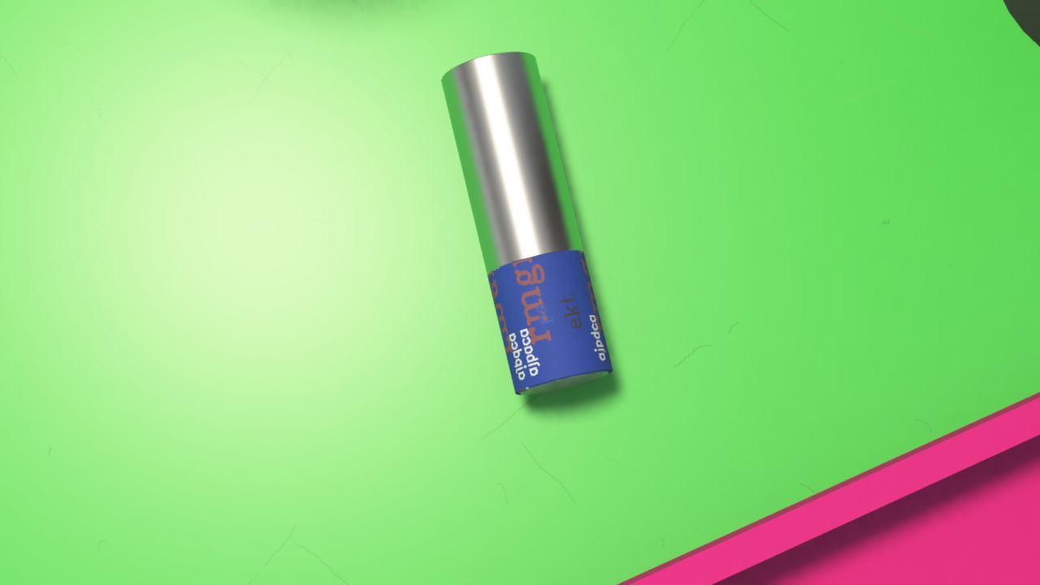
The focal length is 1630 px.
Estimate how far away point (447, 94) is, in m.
0.346
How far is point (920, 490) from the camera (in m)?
0.344
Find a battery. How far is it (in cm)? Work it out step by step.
Position in the image: (526, 223)
Edges: (486, 56), (565, 387)
Span in the image = sqrt((565 - 486)**2 + (387 - 56)**2) = 340 px
True span ~ 7.1 cm
Distance from the camera = focal length * true span / span in the image = 1630 * 7.1 / 340 = 34.0 cm
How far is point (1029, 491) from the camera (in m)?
0.344
